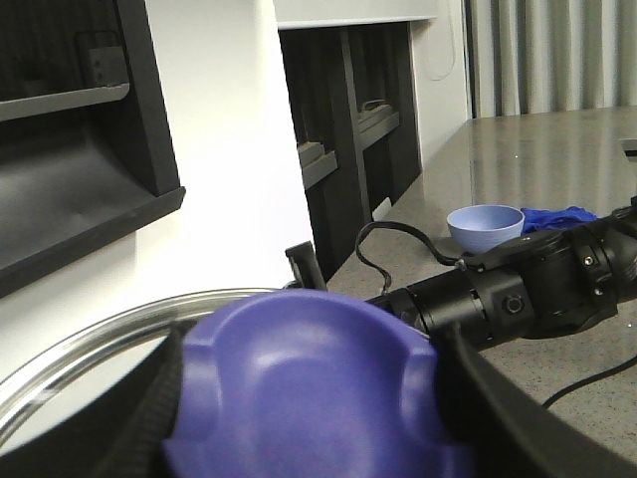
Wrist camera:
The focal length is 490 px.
Tell me the distance from the camera to the surface at (112, 393). In m, please. Just the number.
0.079

In this image, which is closer: the surface at (125, 419) or the surface at (248, 154)?
surface at (125, 419)

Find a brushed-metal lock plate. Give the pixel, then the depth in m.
No brushed-metal lock plate in view.

Find a blue bowl. Give the pixel, then the depth in m.
(485, 224), 1.035 m

